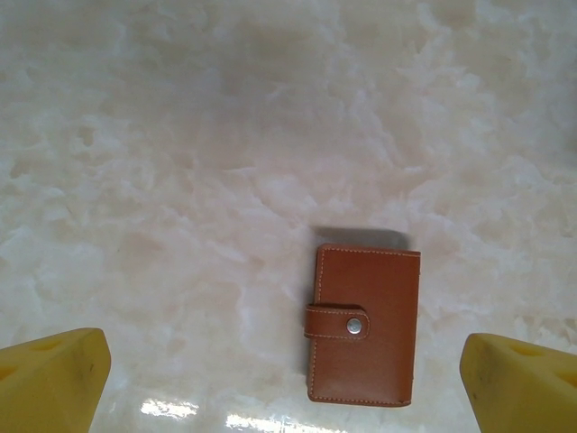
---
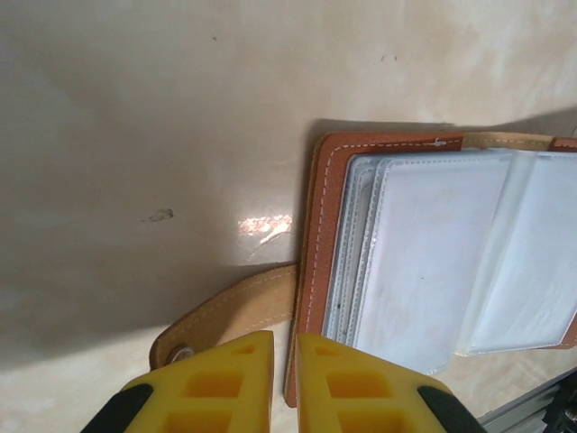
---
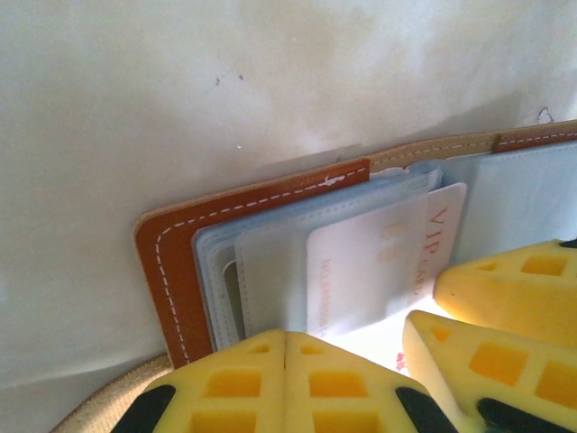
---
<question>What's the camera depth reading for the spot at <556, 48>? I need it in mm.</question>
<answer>around 109 millimeters</answer>
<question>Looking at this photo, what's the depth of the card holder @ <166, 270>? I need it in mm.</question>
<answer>around 75 millimeters</answer>
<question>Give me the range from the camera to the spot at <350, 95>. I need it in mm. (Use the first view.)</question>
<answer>around 265 millimeters</answer>
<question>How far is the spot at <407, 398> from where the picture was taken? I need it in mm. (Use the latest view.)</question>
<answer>around 60 millimeters</answer>
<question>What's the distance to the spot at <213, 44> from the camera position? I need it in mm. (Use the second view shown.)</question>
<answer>around 77 millimeters</answer>
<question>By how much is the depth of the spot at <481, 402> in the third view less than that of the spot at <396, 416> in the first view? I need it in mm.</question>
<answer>189 millimeters</answer>
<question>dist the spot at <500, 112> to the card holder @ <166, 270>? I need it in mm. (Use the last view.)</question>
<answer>around 109 millimeters</answer>
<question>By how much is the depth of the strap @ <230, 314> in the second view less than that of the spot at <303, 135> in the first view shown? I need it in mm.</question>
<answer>152 millimeters</answer>
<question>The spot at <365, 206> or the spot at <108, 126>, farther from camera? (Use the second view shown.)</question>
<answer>the spot at <365, 206></answer>
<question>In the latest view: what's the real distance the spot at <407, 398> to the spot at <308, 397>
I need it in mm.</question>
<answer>around 17 millimeters</answer>
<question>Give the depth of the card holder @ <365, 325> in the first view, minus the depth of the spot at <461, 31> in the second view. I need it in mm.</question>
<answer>126 millimeters</answer>
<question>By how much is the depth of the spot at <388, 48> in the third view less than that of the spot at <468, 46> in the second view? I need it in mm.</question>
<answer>28 millimeters</answer>
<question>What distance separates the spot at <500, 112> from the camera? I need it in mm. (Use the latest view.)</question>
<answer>around 111 millimeters</answer>
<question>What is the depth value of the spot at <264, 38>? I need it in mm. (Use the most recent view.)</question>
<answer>around 67 millimeters</answer>
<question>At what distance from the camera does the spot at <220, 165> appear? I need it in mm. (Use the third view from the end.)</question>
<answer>around 251 millimeters</answer>
